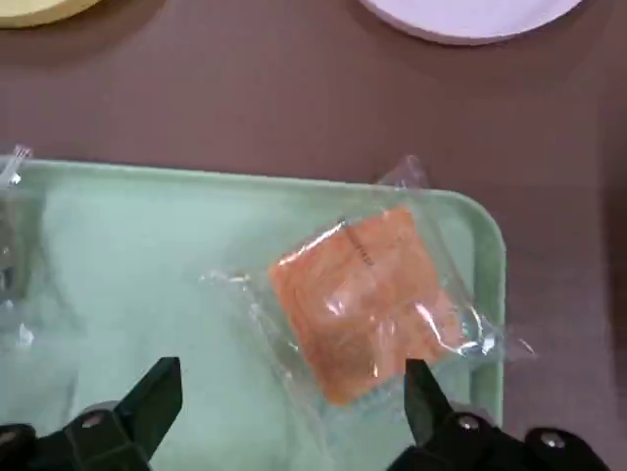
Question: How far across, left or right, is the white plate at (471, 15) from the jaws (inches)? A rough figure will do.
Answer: right: 4

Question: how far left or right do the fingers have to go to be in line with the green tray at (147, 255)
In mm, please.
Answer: left: 90

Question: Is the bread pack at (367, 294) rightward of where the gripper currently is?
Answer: Yes

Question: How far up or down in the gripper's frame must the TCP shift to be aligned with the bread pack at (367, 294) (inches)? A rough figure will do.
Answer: up: 1

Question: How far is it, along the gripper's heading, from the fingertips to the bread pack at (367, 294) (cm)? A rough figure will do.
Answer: 2

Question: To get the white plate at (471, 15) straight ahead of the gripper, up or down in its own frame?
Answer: up

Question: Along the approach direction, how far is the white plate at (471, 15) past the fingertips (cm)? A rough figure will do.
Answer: 10

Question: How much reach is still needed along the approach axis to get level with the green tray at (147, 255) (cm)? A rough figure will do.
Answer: 7

